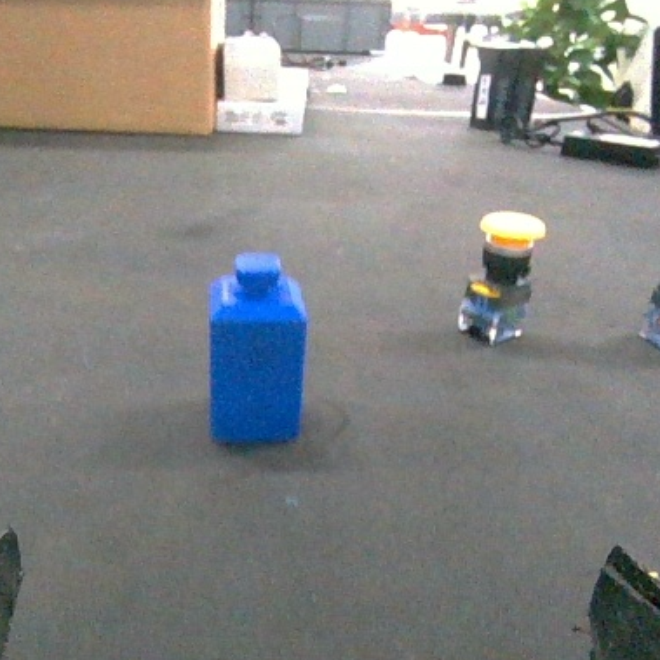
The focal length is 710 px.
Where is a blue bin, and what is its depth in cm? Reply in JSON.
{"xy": [256, 309], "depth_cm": 33.5}
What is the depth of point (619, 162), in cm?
101.2
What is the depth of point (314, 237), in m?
0.675
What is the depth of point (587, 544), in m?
0.311
